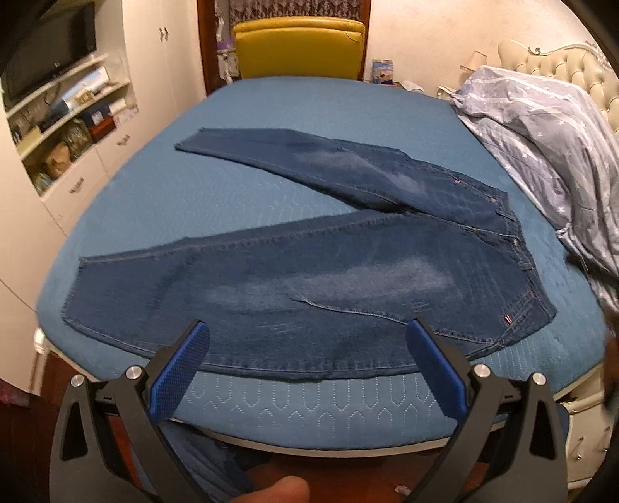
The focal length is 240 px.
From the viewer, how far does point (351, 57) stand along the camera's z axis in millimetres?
1058

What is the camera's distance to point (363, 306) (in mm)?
253

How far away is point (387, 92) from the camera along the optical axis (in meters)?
1.05

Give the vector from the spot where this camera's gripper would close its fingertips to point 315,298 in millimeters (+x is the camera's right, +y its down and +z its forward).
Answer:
(7, 12, 129)

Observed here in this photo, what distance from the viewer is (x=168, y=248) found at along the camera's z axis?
31.1cm

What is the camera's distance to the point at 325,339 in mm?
228

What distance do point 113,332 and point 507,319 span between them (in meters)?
0.54

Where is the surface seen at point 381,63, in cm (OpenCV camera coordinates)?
(58.0, -152.6, 139.6)

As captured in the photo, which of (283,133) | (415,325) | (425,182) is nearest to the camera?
(415,325)

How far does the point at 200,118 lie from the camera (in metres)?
0.72

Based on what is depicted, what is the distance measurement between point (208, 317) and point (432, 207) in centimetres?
35.9

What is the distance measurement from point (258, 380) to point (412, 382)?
15.9cm

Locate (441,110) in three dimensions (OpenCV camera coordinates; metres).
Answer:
(0.693, -0.758, 0.949)

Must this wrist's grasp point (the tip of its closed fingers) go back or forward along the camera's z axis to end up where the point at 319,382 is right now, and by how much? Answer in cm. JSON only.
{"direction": "forward", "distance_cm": 8.2}

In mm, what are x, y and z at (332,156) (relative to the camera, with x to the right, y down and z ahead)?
(45, -185, 425)

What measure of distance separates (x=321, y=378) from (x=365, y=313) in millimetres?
82

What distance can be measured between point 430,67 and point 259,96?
1636 mm

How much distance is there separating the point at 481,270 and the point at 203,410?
0.40 meters

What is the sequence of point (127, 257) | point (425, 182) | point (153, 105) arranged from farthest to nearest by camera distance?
1. point (153, 105)
2. point (425, 182)
3. point (127, 257)

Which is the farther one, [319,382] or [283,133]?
[283,133]

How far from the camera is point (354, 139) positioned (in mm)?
591

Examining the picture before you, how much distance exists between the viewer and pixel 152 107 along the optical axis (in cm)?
126.3

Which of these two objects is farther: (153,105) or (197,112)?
(153,105)

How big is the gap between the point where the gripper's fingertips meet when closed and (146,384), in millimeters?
91

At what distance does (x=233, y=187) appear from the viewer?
0.40m

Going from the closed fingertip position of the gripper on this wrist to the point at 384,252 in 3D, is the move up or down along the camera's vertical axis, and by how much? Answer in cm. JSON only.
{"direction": "up", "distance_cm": 3.9}

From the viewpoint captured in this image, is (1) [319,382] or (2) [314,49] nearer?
(1) [319,382]
